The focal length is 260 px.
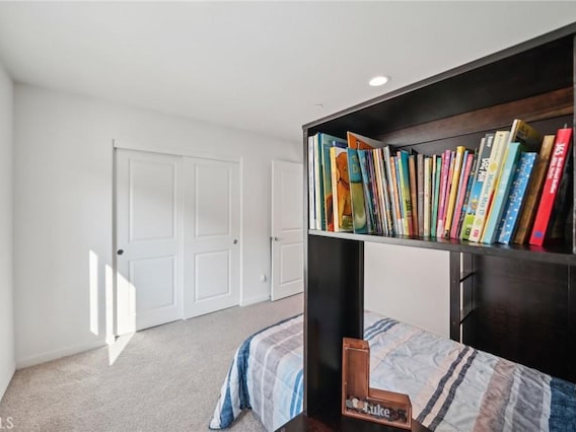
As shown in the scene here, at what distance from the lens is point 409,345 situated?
156cm

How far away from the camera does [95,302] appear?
94.8 inches

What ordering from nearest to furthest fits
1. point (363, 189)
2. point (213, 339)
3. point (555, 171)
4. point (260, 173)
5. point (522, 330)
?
point (555, 171) → point (363, 189) → point (522, 330) → point (213, 339) → point (260, 173)

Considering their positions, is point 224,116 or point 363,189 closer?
point 363,189

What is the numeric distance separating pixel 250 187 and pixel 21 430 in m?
2.92

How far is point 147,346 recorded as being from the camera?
242 centimetres

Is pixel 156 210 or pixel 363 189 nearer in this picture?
pixel 363 189

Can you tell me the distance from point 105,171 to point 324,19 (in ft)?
7.70

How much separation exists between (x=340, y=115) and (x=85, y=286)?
110 inches

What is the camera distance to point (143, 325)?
2734 millimetres

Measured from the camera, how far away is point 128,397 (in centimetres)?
177

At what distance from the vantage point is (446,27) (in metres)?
1.61

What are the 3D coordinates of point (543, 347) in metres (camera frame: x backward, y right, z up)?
(-1.84, 1.71, -0.89)

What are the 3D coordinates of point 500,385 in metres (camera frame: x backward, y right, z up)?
(-1.24, 0.97, -0.78)

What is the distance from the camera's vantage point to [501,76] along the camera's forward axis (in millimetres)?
621

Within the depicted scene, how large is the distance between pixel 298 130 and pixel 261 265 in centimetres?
199

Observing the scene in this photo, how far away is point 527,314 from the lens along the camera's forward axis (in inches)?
74.6

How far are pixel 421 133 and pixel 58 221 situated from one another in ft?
9.49

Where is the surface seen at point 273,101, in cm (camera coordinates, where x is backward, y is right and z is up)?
(-260, -16, 116)

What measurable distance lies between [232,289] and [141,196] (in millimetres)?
1658

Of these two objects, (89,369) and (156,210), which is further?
(156,210)

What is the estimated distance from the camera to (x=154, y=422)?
1573 mm

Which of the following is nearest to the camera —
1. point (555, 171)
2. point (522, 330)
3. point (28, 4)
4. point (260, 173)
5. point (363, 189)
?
point (555, 171)
